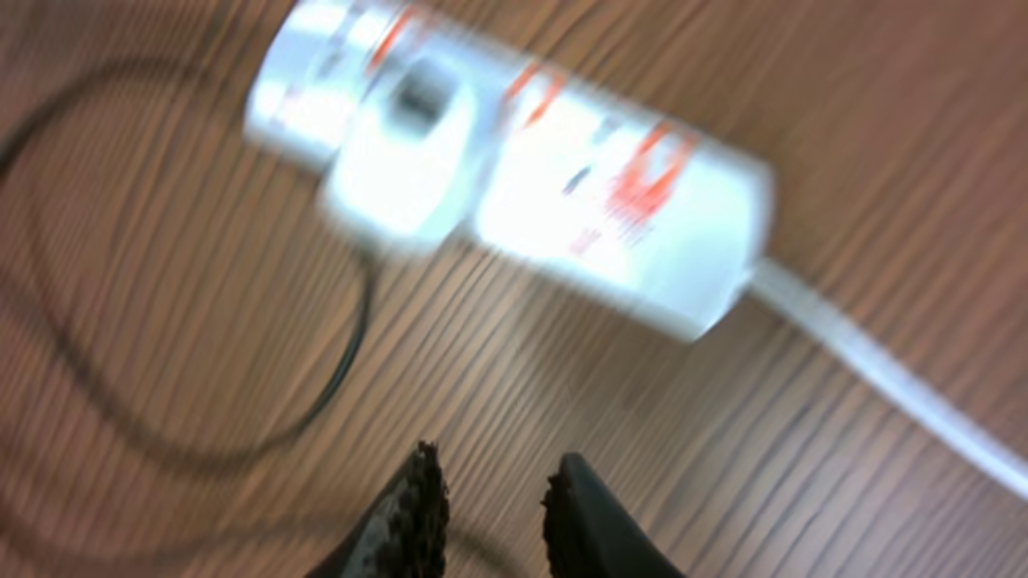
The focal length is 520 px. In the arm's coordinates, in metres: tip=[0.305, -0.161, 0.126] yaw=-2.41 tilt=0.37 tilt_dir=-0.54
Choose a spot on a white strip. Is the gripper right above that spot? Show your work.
White strip: at (779, 289)
Going straight down, the gripper lands at: (545, 344)
Error right in the image: about 0.096 m
Error up in the image: about 0.026 m
Image right, in the arm's axes = (cos(yaw), sin(yaw)) = (cos(-2.41), sin(-2.41)) = (-0.744, -0.668)
Image up, in the arm's axes = (-sin(yaw), cos(yaw)) = (0.668, -0.744)
Move = error right * image right + error up * image up = 0.096 * (-0.744, -0.668) + 0.026 * (0.668, -0.744) = (-0.054, -0.083) m
New position = tip + move = (0.305, -0.161) + (-0.054, -0.083) = (0.251, -0.244) m
Length of the move = sqrt((-0.054)^2 + (-0.083)^2) = 0.099 m
Lined up (within 0.02 m)? 0.099 >= 0.02, so no
